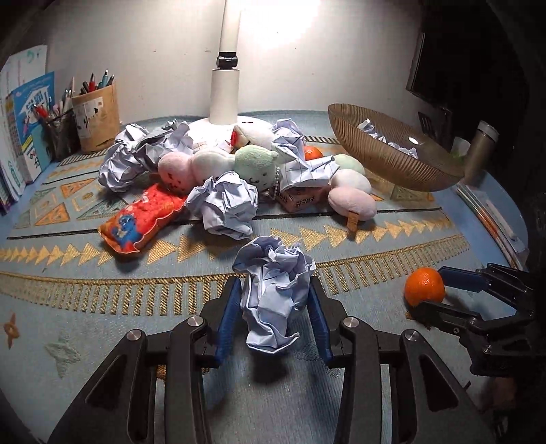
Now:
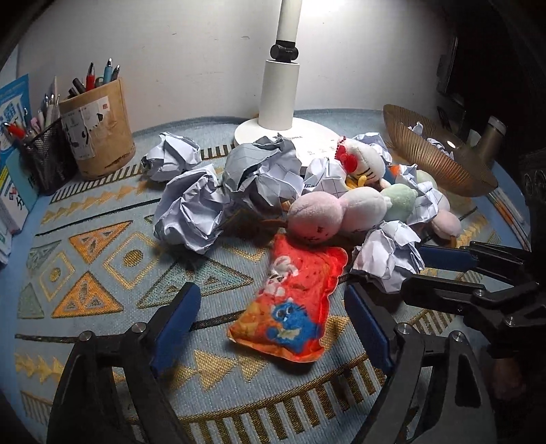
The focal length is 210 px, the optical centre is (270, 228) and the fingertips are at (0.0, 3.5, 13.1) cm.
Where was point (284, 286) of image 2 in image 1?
[134, 206]
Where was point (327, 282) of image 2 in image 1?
[163, 212]
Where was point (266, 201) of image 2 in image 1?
[151, 160]
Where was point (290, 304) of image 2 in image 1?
[131, 216]
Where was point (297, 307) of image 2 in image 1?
[133, 218]
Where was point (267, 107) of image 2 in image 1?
[213, 106]
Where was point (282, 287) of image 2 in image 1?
[132, 206]
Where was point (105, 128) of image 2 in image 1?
[98, 119]
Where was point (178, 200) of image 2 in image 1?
[110, 158]
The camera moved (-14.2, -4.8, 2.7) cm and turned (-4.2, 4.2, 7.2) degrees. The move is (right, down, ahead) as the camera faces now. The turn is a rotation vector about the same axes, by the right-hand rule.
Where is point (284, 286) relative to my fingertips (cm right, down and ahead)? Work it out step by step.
Match in image 1: (134, 206)
Lens distortion: too large to triangulate
Depth by eye ≈ 11.8 cm
Right of the camera = (x − centre x) × depth / focal length = (284 − 270) × 11.8 / 210 = 0.8 cm
Down from the camera = (y − centre y) × depth / focal length = (286 − 228) × 11.8 / 210 = 3.3 cm
From the fingertips = (right, down, depth) − fingertips = (0.8, 3.3, 11.8) − (0.0, 3.5, 13.1) = (0.8, -0.2, -1.3) cm
Would the fingertips close on that exact spot? yes
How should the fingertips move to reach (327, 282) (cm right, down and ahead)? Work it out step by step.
Match in image 1: (163, 212)
Lens distortion: too large to triangulate
Depth by eye ≈ 12.8 cm
Right of the camera ≈ 3.6 cm
Down from the camera ≈ 3.5 cm
From the fingertips = (right, down, depth) − fingertips = (3.6, 3.5, 12.8) − (0.0, 3.5, 13.1) = (3.6, 0.0, -0.3) cm
Would the fingertips close on that exact spot? maybe
